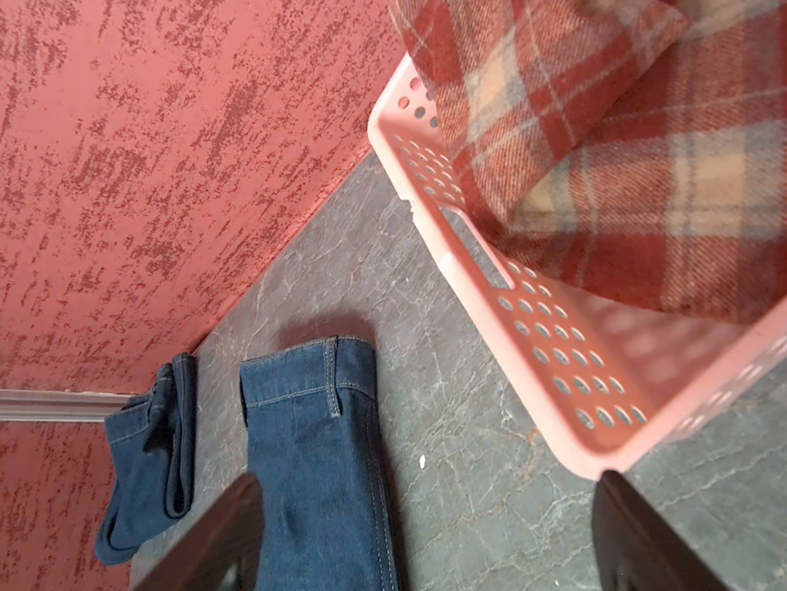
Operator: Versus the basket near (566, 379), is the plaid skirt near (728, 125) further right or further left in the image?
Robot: Right
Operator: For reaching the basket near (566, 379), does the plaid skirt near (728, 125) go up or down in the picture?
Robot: Down
